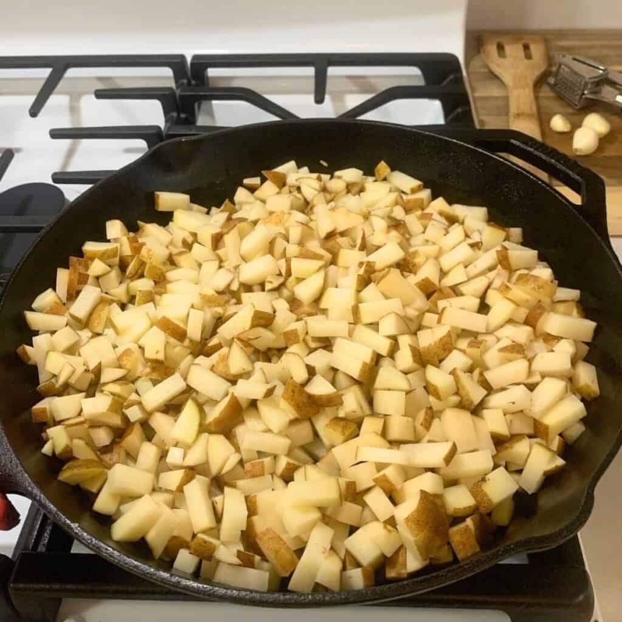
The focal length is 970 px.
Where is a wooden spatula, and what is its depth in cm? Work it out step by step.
Location: (518, 78)
Edge pixels: (509, 35), (539, 176)
Apparent span = √((539 − 509)² + (176 − 35)²) = 144 px
Real span ≈ 13.5 cm
Depth = focal length × real span ÷ apparent span = 970 × 13.5 ÷ 144 = 90.9 cm
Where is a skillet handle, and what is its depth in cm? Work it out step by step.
Location: (550, 166)
Edge pixels: (451, 129), (605, 208)
Apparent span = √((605 − 451)² + (208 − 129)²) = 173 px
Real span ≈ 12.4 cm
Depth = focal length × real span ÷ apparent span = 970 × 12.4 ÷ 173 = 69.5 cm
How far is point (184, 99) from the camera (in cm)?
82.0
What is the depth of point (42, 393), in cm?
63.6
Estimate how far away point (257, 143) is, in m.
0.750
